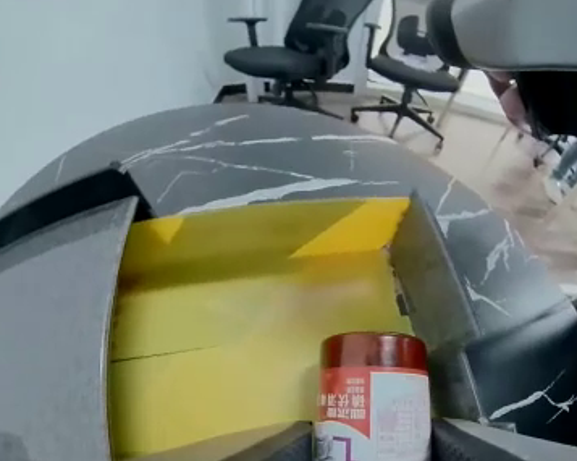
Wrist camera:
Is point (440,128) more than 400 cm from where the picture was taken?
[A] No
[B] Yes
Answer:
A
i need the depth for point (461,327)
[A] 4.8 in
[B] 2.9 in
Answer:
B
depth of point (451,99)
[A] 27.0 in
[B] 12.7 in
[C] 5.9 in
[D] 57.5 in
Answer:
D
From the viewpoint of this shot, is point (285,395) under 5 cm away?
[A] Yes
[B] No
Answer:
B
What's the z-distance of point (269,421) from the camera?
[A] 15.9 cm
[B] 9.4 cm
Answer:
B
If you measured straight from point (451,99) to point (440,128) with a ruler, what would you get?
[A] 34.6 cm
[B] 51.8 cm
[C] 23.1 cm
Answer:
C
